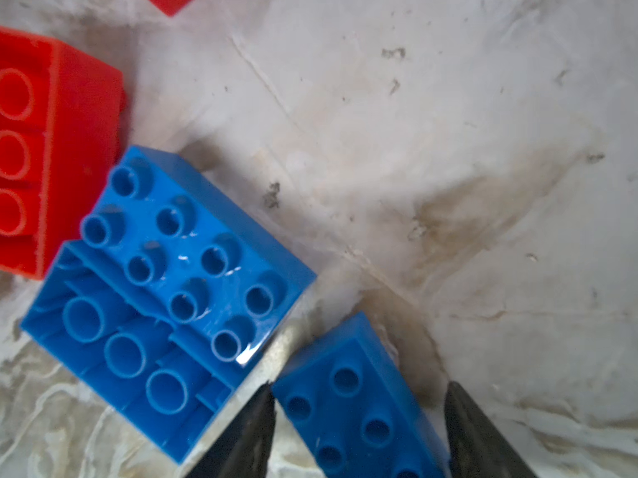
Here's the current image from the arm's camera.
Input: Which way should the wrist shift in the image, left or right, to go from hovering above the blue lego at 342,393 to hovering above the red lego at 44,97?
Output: Left.
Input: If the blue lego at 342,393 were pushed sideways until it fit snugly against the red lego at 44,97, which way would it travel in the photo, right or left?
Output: Left.
